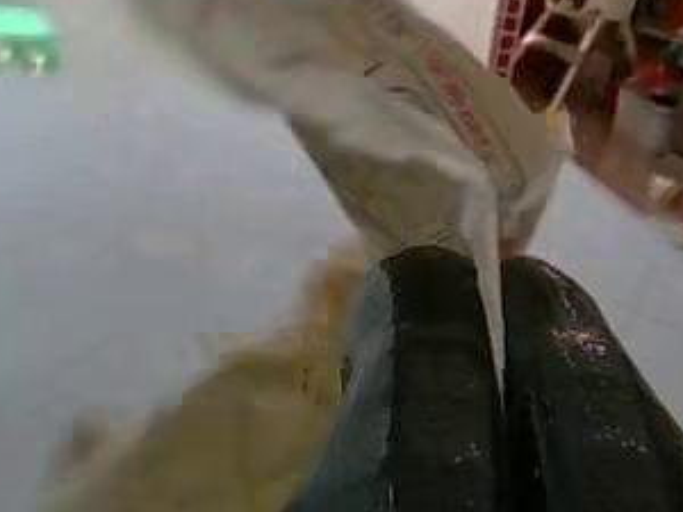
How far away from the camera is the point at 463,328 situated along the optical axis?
7.7cm

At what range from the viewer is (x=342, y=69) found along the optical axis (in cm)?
11.8

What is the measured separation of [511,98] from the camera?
0.120m

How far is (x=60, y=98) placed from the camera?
0.887 metres

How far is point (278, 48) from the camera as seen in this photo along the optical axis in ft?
0.396

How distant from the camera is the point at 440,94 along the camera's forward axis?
0.115 m

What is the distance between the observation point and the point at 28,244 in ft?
1.805

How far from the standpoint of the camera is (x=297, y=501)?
70 millimetres

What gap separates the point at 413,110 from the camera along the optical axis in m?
0.113
